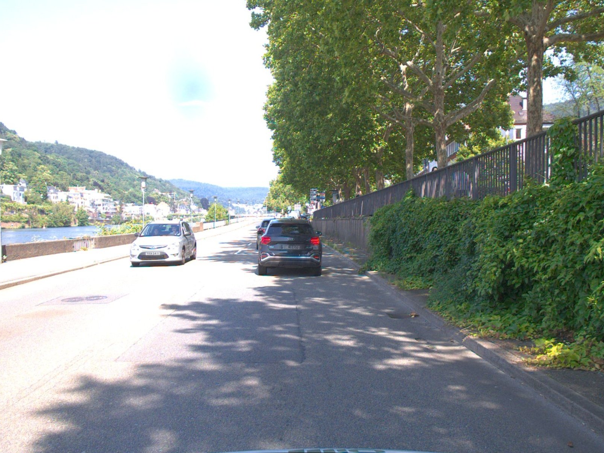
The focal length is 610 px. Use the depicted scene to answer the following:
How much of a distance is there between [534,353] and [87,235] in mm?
30489

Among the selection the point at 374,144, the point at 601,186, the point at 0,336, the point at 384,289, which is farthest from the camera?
the point at 374,144

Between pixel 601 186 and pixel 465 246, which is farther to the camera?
pixel 465 246

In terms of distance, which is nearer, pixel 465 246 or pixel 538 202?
pixel 538 202

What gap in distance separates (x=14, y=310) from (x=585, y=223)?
31.1 ft

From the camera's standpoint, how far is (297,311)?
10.5 metres

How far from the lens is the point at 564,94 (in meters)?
73.5

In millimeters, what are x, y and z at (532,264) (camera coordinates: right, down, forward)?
(2801, 440, 7416)

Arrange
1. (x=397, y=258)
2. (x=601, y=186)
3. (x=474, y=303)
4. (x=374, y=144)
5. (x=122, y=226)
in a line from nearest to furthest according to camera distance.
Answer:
(x=601, y=186) → (x=474, y=303) → (x=397, y=258) → (x=374, y=144) → (x=122, y=226)

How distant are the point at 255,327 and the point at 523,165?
483cm

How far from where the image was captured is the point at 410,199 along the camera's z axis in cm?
1686

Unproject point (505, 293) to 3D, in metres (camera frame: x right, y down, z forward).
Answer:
(2.99, 0.94, 8.95)

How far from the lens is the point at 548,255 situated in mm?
7167

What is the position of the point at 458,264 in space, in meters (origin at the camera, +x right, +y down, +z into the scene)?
(2.95, 0.67, 11.47)

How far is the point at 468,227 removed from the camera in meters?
10.3

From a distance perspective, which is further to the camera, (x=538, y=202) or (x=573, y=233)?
(x=538, y=202)

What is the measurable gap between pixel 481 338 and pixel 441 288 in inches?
108

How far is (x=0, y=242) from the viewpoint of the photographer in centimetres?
2046

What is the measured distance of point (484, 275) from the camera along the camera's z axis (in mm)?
8489

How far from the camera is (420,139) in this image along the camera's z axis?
5092cm

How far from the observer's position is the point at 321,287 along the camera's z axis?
46.8 ft

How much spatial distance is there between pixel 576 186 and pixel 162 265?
53.4 feet

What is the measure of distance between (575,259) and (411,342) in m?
2.41
